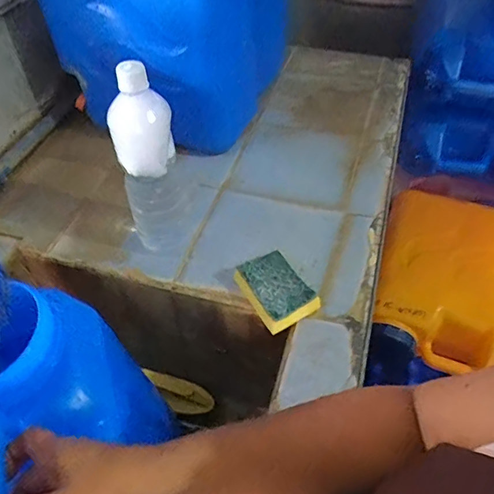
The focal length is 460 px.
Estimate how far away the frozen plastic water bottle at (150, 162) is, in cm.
59.5
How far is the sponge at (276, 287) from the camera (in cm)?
59.6
